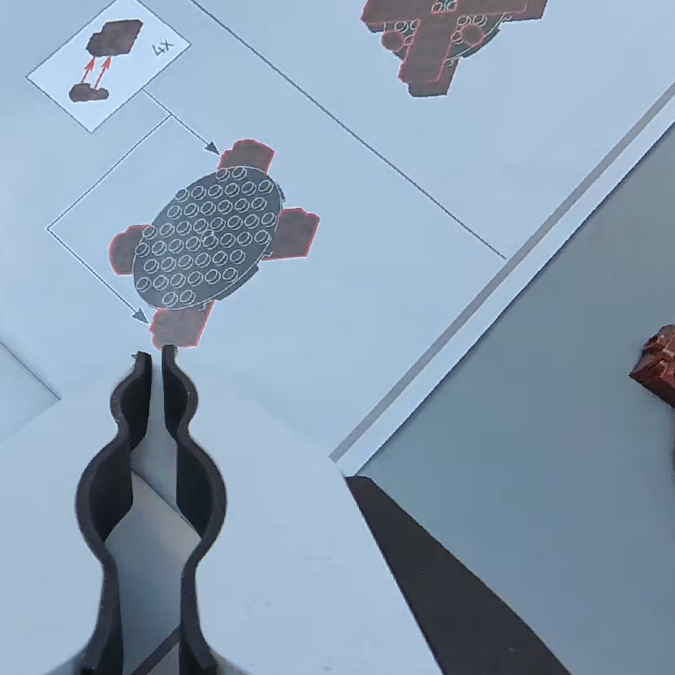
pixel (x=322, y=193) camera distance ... 0.175m
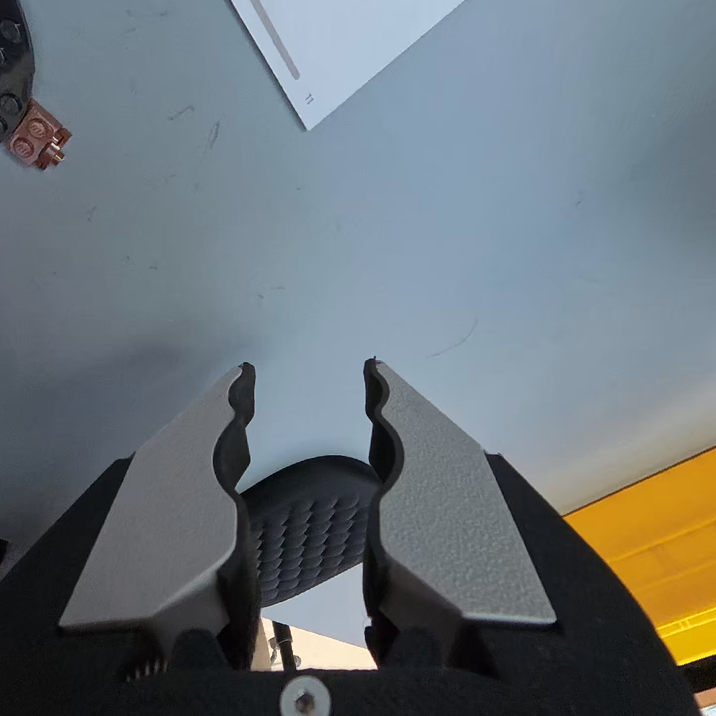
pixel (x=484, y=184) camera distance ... 0.191m
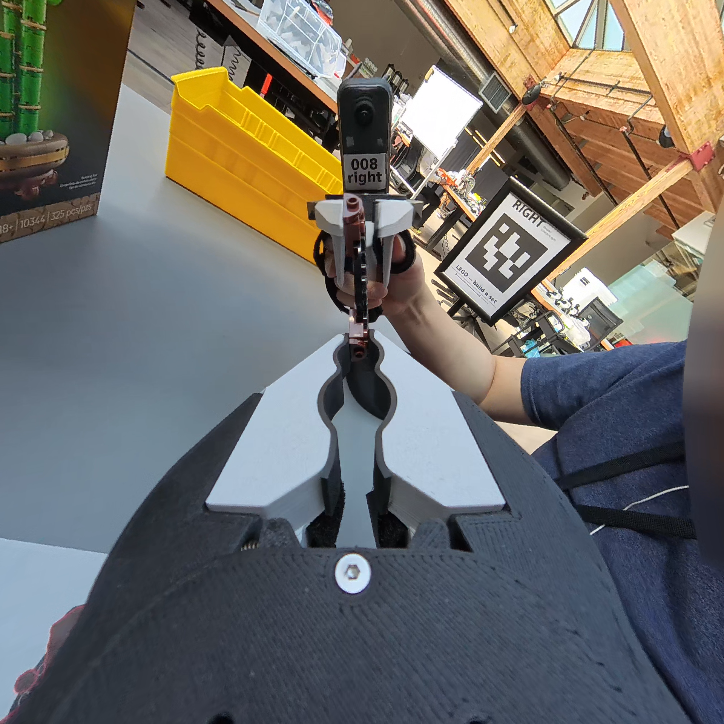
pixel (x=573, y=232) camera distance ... 0.734m
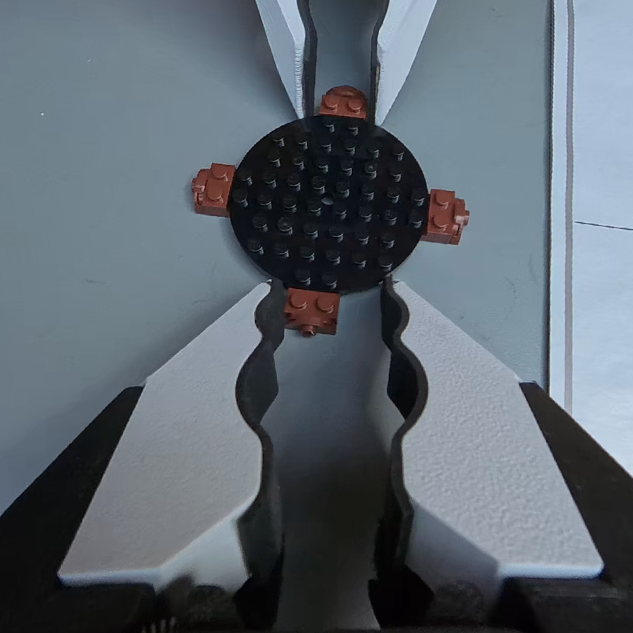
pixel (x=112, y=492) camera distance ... 0.075m
